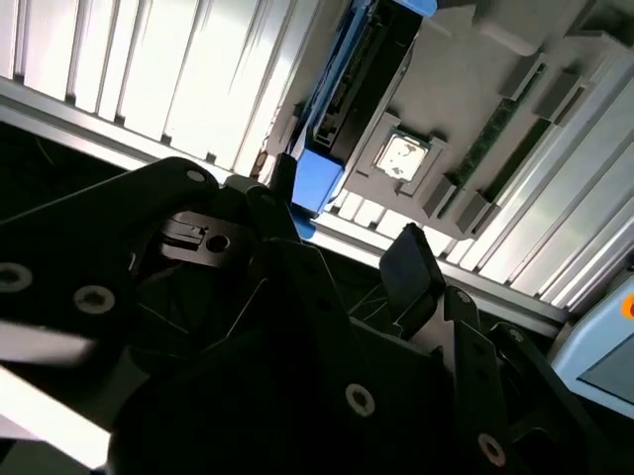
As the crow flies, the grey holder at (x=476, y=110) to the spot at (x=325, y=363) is 30.0 cm.
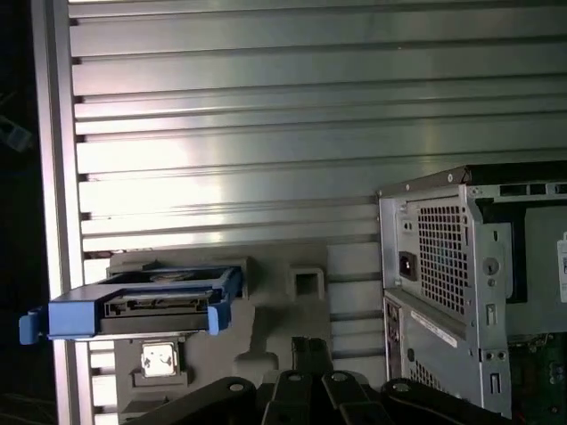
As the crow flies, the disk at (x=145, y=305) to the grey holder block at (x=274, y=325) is 17.4 cm.
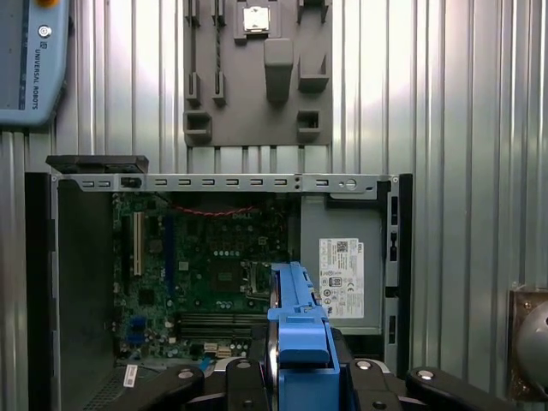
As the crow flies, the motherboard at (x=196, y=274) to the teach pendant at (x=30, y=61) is 35.9 cm.
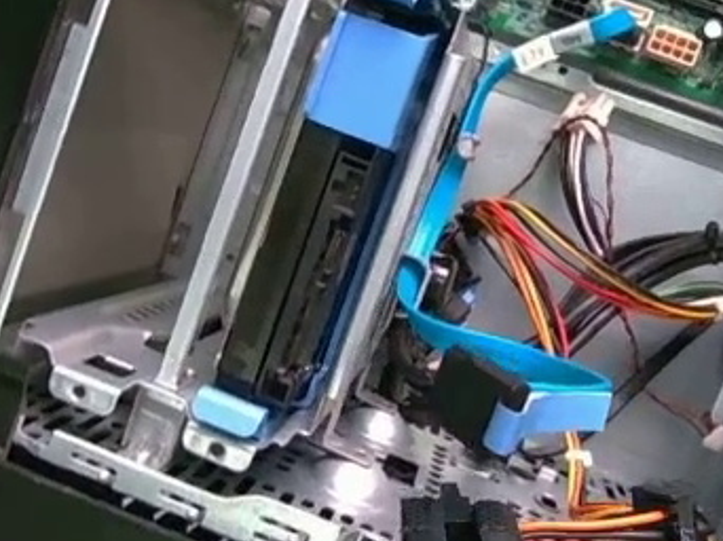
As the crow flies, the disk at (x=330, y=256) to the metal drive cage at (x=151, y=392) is 5.5 cm.
